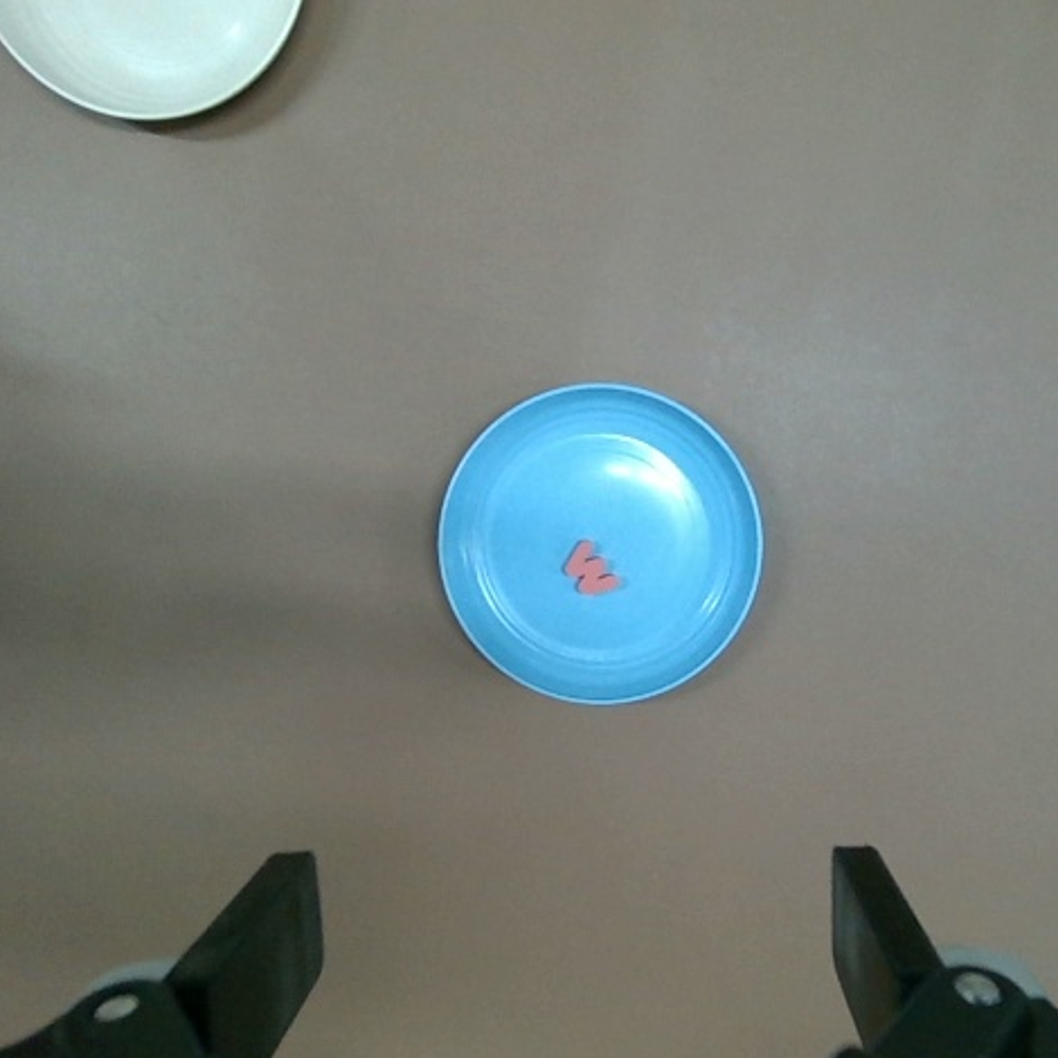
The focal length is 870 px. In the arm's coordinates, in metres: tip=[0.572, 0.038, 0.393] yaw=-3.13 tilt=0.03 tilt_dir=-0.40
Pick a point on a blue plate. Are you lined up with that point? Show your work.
Blue plate: at (602, 545)
Where the gripper would land: (628, 574)
Offset right in the picture ~ -0.016 m
Offset up in the picture ~ 0.018 m
Picture right, in the arm's axes = (cos(yaw), sin(yaw)) = (cos(-3.13), sin(-3.13)) = (-1.000, -0.012)
Picture up, in the arm's axes = (-sin(yaw), cos(yaw)) = (0.012, -1.000)
Move = offset right * picture right + offset up * picture up = -0.016 * (-1.000, -0.012) + 0.018 * (0.012, -1.000) = (0.016, -0.018) m
New position = tip + move = (0.572, 0.038) + (0.016, -0.018) = (0.588, 0.020) m
Distance to move = sqrt(0.016**2 + (-0.018)**2) = 0.024 m
Lined up (within 0.02 m)? 0.024 >= 0.02, so no
